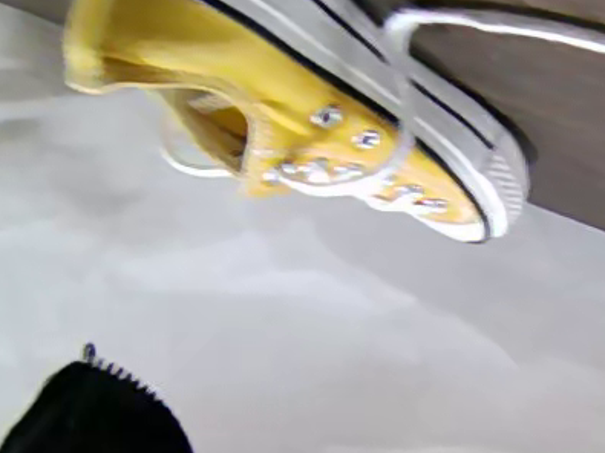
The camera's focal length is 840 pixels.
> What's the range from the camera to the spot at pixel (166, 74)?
25.7 cm
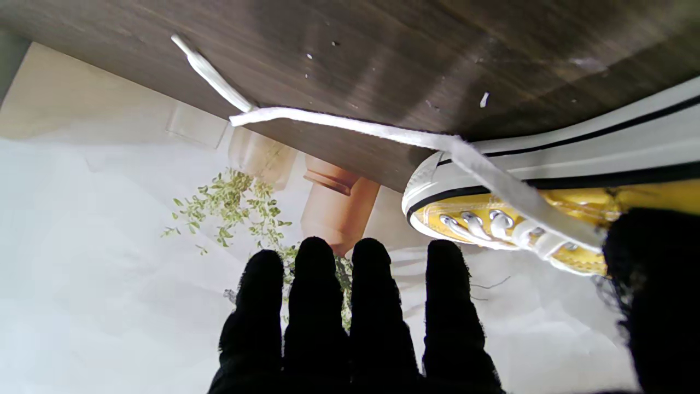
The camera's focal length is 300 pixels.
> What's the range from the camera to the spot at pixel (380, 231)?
39.4 cm
